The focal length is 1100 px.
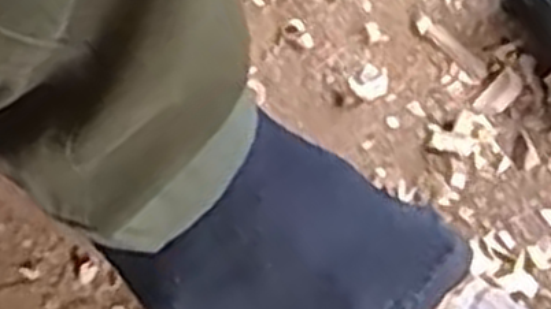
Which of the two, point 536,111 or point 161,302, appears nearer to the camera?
point 161,302

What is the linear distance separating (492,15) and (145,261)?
0.25m

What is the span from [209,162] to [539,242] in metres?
0.20

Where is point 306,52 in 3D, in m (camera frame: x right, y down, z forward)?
(0.016, -0.054, 0.586)

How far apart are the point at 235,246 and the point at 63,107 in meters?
0.10

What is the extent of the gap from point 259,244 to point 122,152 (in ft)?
0.24

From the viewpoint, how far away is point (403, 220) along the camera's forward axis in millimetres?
442

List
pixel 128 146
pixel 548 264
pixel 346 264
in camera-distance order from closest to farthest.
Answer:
pixel 128 146, pixel 346 264, pixel 548 264

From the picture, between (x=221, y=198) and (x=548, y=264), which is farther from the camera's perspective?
(x=548, y=264)

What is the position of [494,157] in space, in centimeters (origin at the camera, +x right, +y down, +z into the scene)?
(11.2, 0.2, 55.8)

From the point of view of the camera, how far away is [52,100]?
0.36 meters

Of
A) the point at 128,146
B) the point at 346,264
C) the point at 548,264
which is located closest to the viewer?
the point at 128,146

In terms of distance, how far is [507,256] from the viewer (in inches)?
21.26

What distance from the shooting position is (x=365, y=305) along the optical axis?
42.5 centimetres

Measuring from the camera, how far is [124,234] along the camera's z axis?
0.41 m

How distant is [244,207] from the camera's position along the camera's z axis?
43.0 centimetres

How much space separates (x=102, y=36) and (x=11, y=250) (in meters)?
0.27

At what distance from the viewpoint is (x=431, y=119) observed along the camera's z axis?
0.57 meters

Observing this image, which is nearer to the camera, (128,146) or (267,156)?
(128,146)

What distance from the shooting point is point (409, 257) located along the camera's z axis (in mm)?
432

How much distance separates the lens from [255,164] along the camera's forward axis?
43.3 centimetres

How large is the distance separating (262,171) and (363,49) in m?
0.17

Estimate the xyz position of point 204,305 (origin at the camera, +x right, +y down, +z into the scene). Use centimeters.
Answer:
(-2.7, 5.9, 43.3)
